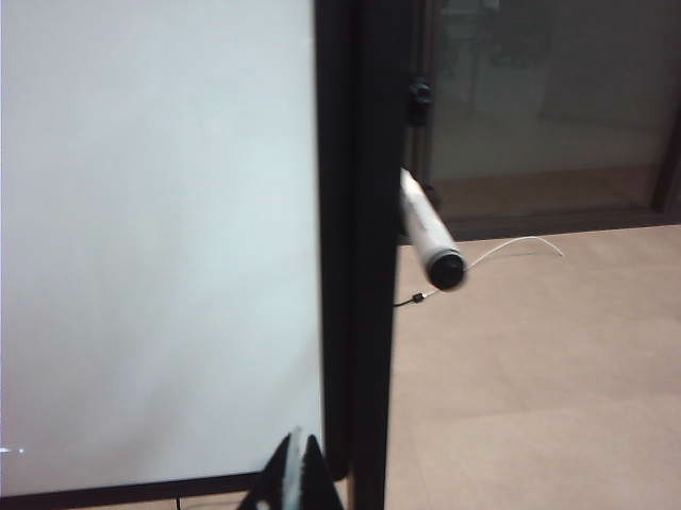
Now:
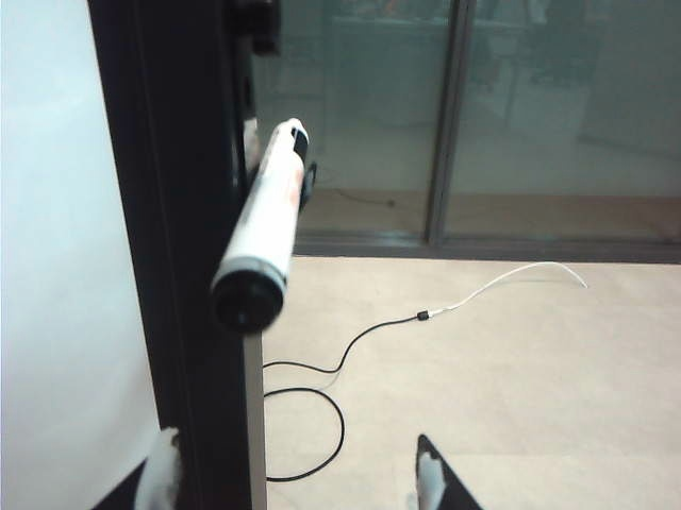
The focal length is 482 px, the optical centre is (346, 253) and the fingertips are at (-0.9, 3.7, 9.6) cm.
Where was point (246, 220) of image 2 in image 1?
[424, 228]
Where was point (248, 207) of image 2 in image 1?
[416, 221]
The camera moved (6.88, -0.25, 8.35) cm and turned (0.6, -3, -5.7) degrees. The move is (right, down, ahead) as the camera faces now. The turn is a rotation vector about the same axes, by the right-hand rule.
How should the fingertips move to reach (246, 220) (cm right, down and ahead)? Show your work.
Same point in image 1: (424, 228)
Lens distortion: small
With the camera's turn undone = (424, 228) rotated by (-0.6, 3, 5.7) degrees = (452, 242)
Disparity in x = 452 - 246 = 206 px
Pixels from centre = 452 - 346 = 106 px
Depth = (focal length · move right - pixels from centre · move ahead) / disparity = (482 · 6.88 - 106 · 8.35) / 206 = (3316.16 - 885.1) / 206 = 2431.06 / 206 = 11.8 cm
Right of the camera = (x - centre x) · depth / focal length = (246 - 346) · 11.8 / 482 = -2.4 cm
Down from the camera = (y - centre y) · depth / focal length = (220 - 253) · 11.8 / 482 = -0.8 cm
Offset = (right, down, depth) - fingertips = (-2.4, -0.8, 11.8) - (-0.9, 3.7, 9.6) = (-1.5, -4.5, 2.2) cm
Between the fingers? no
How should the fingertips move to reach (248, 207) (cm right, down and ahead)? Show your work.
Same point in image 1: (416, 221)
Lens distortion: small
With the camera's turn undone = (416, 221) rotated by (-0.6, 3, 5.7) degrees = (445, 234)
Disparity in x = 445 - 248 = 197 px
Pixels from centre = 445 - 346 = 99 px
Depth = (focal length · move right - pixels from centre · move ahead) / disparity = (482 · 6.88 - 99 · 8.35) / 197 = (3316.16 - 826.65) / 197 = 2489.51 / 197 = 12.6 cm
Right of the camera = (x - centre x) · depth / focal length = (248 - 346) · 12.6 / 482 = -2.6 cm
Down from the camera = (y - centre y) · depth / focal length = (207 - 253) · 12.6 / 482 = -1.2 cm
Offset = (right, down, depth) - fingertips = (-2.6, -1.2, 12.6) - (-0.9, 3.7, 9.6) = (-1.7, -4.9, 3.0) cm
Between the fingers? no
